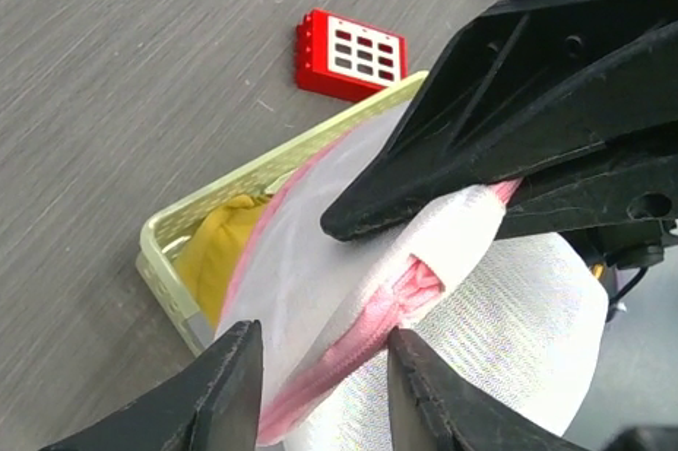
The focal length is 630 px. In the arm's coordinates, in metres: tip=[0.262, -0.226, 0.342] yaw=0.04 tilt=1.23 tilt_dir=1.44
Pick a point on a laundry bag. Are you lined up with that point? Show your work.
Laundry bag: at (501, 302)
Where the gripper would land if lowered straight down: (310, 336)
Gap right in the image ≈ 0.073 m
Gap up in the image ≈ 0.020 m
Image right, in the arm's axes = (cos(yaw), sin(yaw)) = (cos(0.04), sin(0.04)) = (0.999, 0.040)
Image up, in the arm's axes = (-sin(yaw), cos(yaw)) = (-0.040, 0.999)
Move = gap right × image right + gap up × image up = 0.073 × (0.999, 0.040) + 0.020 × (-0.040, 0.999) = (0.072, 0.023) m
Target = tip + move = (0.262, -0.226) + (0.072, 0.023) = (0.334, -0.203) m
Distance to move = √(0.072² + 0.023²) = 0.076 m
Lined up (within 0.02 m)? 0.076 ≥ 0.02, so no
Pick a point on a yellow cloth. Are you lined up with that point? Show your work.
Yellow cloth: at (205, 266)
Where the gripper would land if lowered straight down: (310, 336)
Gap right in the image ≈ 0.045 m (measured parallel to the ground, though from here the point appears left of the landing spot)
Gap up in the image ≈ 0.107 m
Image right, in the arm's axes = (cos(yaw), sin(yaw)) = (cos(0.04), sin(0.04)) = (0.999, 0.040)
Image up, in the arm's axes = (-sin(yaw), cos(yaw)) = (-0.040, 0.999)
Move = gap right × image right + gap up × image up = 0.045 × (0.999, 0.040) + 0.107 × (-0.040, 0.999) = (0.041, 0.109) m
Target = tip + move = (0.262, -0.226) + (0.041, 0.109) = (0.303, -0.117) m
Distance to move = √(0.041² + 0.109²) = 0.116 m
Lined up (within 0.02 m)? 0.116 ≥ 0.02, so no
